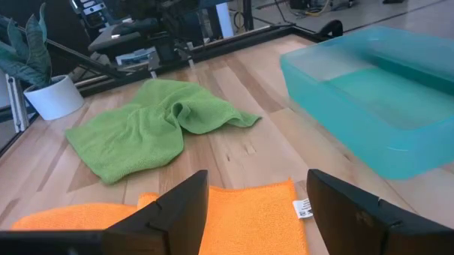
Question: Suppose the small white care tag located at column 303, row 209 was the goal and the gripper had been traveling to the right as the camera sees it. Has it stopped short or overshot?
Answer: Stopped short

Question: Which of left or right would make the claim 'the small white care tag located at column 303, row 209 isn't on the gripper's ___' a lie, judging by the camera view?
Answer: Right

